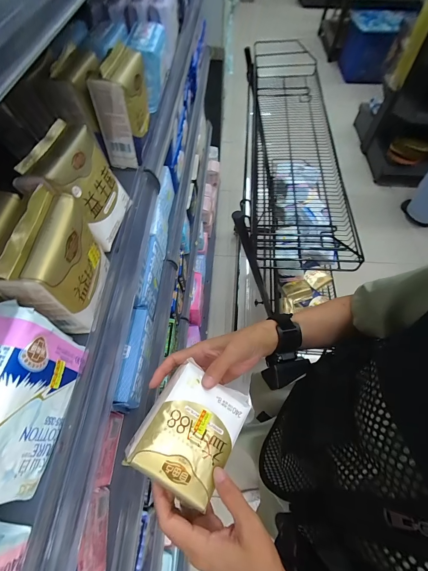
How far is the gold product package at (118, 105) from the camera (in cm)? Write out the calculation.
Edge pixels: (116, 44), (132, 168)
Physical size ≈ 17.2 cm
Apparent size = √((132 − 116)² + (168 − 44)²) = 125 px
Focal length ≈ 270 px
Distance = focal length × physical size / apparent size = 270 × 17.2 / 125 = 37.2 cm
